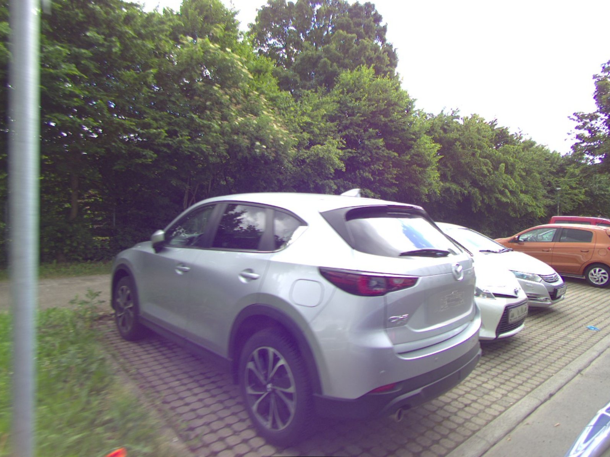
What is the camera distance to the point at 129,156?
8646mm

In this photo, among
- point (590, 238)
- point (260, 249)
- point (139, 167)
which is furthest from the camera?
point (590, 238)

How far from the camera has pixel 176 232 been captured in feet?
12.9

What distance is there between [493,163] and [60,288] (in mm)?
19680

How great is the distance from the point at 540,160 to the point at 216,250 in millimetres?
32281

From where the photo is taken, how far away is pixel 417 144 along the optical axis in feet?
52.1

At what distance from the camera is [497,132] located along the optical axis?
23390 millimetres

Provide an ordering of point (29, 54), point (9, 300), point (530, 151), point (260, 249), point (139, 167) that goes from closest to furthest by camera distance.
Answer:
point (29, 54) < point (260, 249) < point (9, 300) < point (139, 167) < point (530, 151)

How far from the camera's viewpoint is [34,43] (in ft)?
5.10

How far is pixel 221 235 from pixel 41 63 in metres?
1.92

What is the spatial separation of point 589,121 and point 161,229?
836 inches

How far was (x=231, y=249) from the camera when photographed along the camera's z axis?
3055 millimetres

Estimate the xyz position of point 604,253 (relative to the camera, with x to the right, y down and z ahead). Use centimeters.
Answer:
(727, 57, 917)

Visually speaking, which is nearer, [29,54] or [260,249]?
[29,54]

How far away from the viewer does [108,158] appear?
31.3 feet

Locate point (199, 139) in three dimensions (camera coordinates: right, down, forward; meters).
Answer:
(-2.73, -2.21, 9.77)

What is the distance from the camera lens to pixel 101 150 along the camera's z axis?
8711mm

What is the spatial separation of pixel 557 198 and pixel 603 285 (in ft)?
76.0

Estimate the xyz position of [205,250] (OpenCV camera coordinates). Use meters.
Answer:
(-0.86, 0.18, 3.28)

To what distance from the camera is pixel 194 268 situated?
10.8ft

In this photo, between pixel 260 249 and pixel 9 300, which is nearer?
pixel 260 249

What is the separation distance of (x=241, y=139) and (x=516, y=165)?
737 inches

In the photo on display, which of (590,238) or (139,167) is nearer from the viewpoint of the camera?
(139,167)
